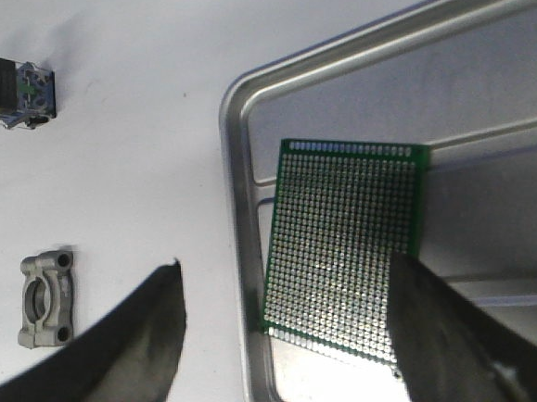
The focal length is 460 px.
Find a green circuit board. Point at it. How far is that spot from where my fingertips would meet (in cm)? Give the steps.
Where the fingertips would meet: at (288, 294), depth: about 11.7 cm
Green circuit board: at (348, 209), depth: about 17.0 cm
Ahead = object depth - fingertip depth = 17.0 - 11.7 = 5.3 cm
Right of the fingertips: about 2.4 cm
Down from the fingertips: about -1.7 cm
Total distance = sqrt(ahead^2 + right^2 + down^2) = sqrt(5.3^2 + 2.4^2 + (-1.7)^2) = 6.1 cm
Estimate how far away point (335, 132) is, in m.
0.18
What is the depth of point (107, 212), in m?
0.26
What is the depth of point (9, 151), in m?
0.32
